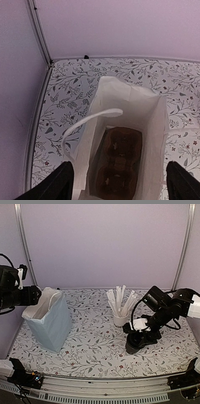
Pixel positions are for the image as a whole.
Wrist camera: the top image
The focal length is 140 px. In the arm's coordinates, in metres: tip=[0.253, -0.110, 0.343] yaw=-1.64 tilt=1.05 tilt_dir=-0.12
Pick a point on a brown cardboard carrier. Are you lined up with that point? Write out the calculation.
Brown cardboard carrier: pixel (117, 160)
Where the gripper would land if lowered vertically: (110, 180)
Error right in the picture ≈ 0.018 m
Error up in the picture ≈ 0.056 m
Picture right, in the arm's axes = (cos(yaw), sin(yaw)) = (cos(-1.64), sin(-1.64)) = (-0.069, -0.998)
Picture up, in the arm's axes = (-sin(yaw), cos(yaw)) = (0.998, -0.069)
Move = error right × picture right + error up × picture up = 0.018 × (-0.069, -0.998) + 0.056 × (0.998, -0.069) = (0.055, -0.022) m
Goal = tip + move = (0.253, -0.110) + (0.055, -0.022) = (0.308, -0.132) m
Distance to move = √(0.055² + (-0.022)²) = 0.059 m
Lined up (within 0.02 m)? 0.059 ≥ 0.02, so no
